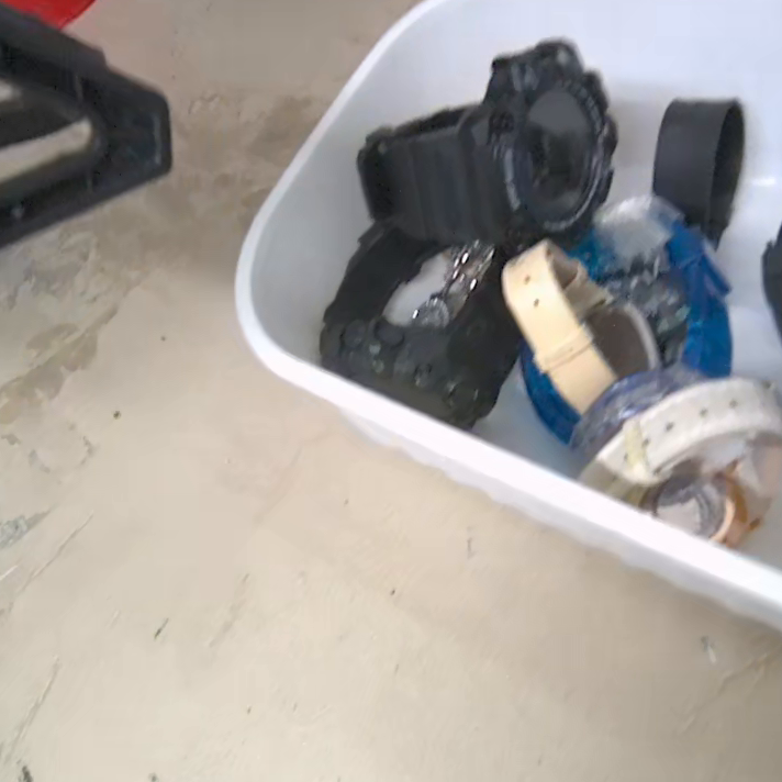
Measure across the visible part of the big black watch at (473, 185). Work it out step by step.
Real size ≈ 7.1 cm
Opposite edges: (401, 229), (607, 105)
Apparent size = √((607 - 401)² + (229 - 105)²) = 240 px
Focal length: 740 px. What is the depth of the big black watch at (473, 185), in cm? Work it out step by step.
Distance = focal length × real size / apparent size = 740 × 7.1 / 240 = 21.9 cm
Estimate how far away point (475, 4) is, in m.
0.267
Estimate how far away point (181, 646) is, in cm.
26.9
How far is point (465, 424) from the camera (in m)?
0.246
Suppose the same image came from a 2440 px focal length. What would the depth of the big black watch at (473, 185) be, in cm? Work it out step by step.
Distance = focal length × real size / apparent size = 2440 × 7.1 / 240 = 72.2 cm
